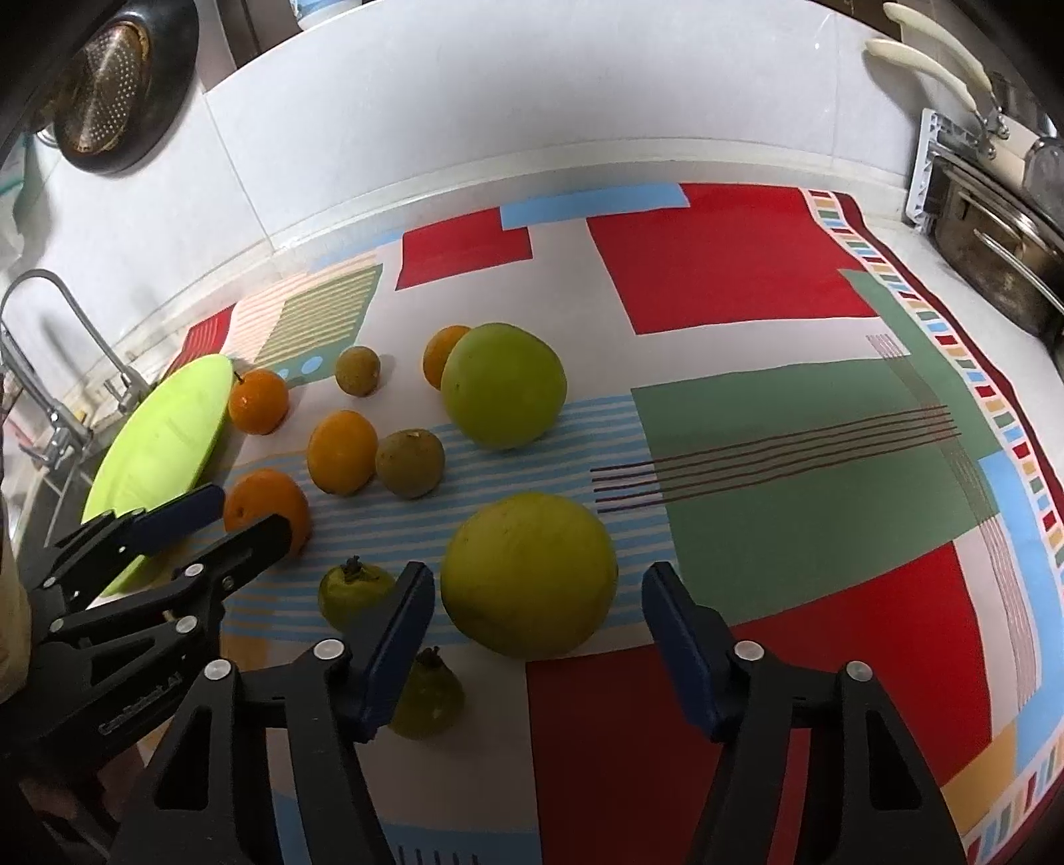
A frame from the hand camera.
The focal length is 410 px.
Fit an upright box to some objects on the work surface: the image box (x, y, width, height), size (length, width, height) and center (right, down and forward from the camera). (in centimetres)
yellow-green pomelo: [440, 492, 178, 168], [4.6, 4.0, 4.3], [0.1, 4.5, 11.2] cm
yellow-green pomelo: [441, 323, 126, 127], [4.5, 3.2, 4.5], [-1.0, -1.2, 15.9] cm
brown kiwi: [375, 429, 71, 70], [2.8, 2.1, 2.2], [-4.8, 1.4, 16.1] cm

